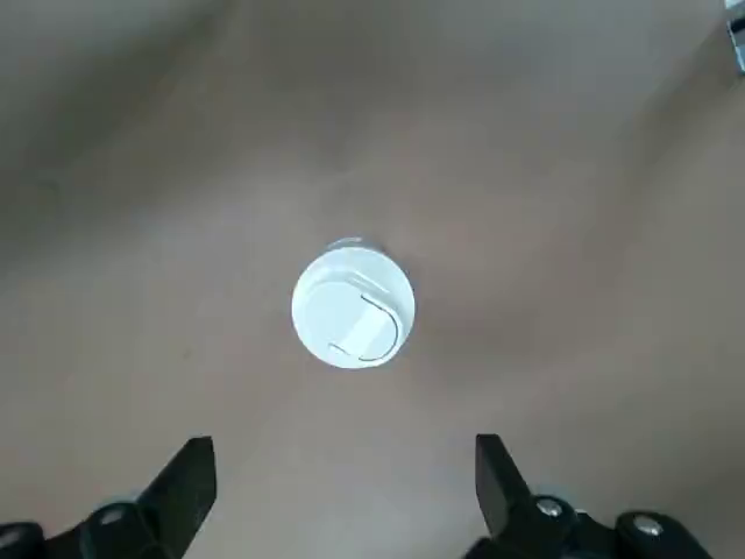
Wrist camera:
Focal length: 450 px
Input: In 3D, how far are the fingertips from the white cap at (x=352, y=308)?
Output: roughly 5.3 cm
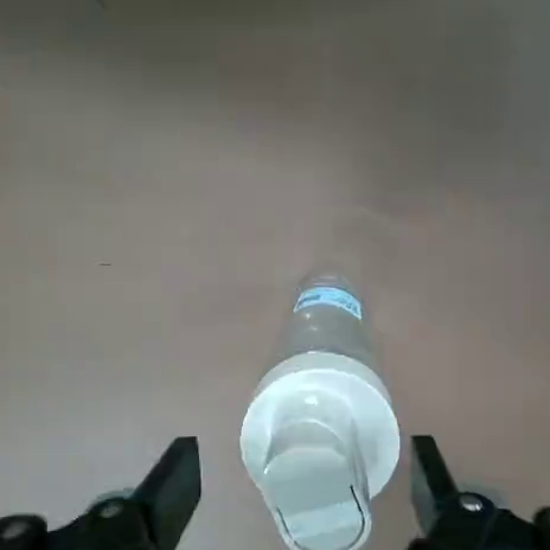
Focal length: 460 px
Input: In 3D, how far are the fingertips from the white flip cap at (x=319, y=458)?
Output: roughly 2.3 cm
